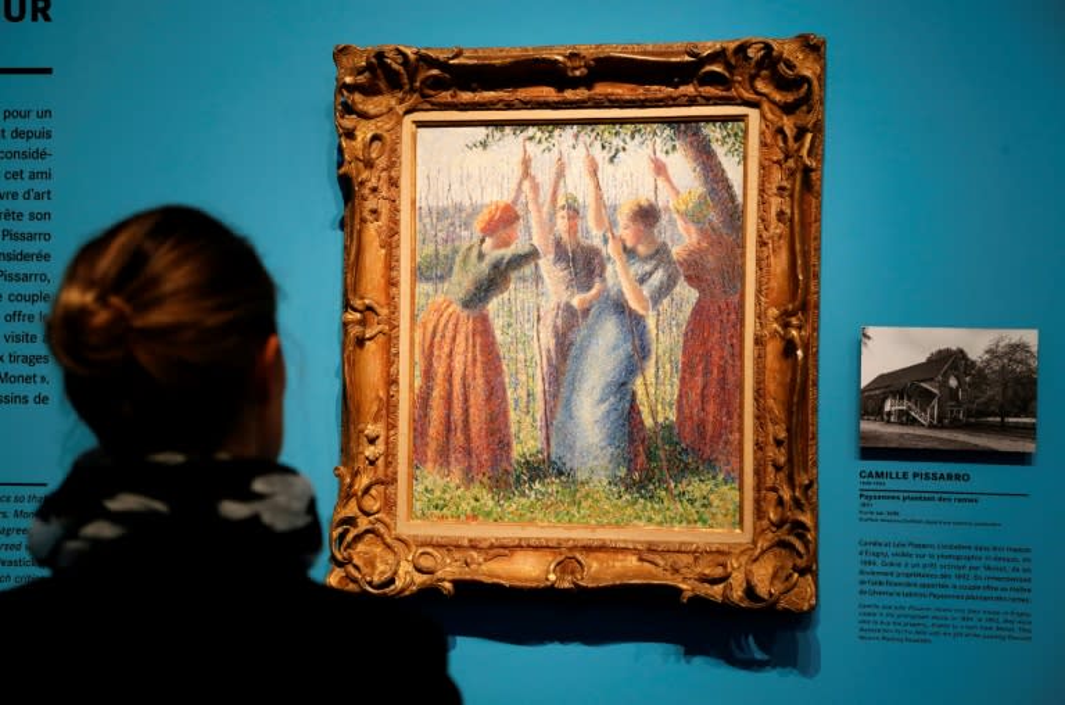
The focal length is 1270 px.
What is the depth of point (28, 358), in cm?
186.0
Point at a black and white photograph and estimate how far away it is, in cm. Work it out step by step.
Position in the image: (949, 389)
Endpoints: (861, 386), (1035, 392)
Span in the image = √((1035 − 861)² + (392 − 386)²) = 174 px
Actual span ≈ 23.2 cm
Distance = focal length × actual span / span in the image = 1270 × 23.2 / 174 = 169.3 cm
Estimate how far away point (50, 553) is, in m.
1.13
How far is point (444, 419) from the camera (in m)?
1.75
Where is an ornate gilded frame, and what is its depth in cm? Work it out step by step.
Position in the image: (770, 318)
Endpoints: (583, 47), (583, 584)
Span in the image = 584 − 47 = 537 px
Actual span ≈ 73.0 cm
Distance = focal length × actual span / span in the image = 1270 × 73.0 / 537 = 172.6 cm
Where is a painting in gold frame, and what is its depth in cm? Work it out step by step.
Position in the image: (583, 319)
Endpoints: (578, 586), (587, 49)
Span in the image = √((587 − 578)² + (586 − 49)²) = 537 px
Actual span ≈ 73.4 cm
Distance = focal length × actual span / span in the image = 1270 × 73.4 / 537 = 173.6 cm
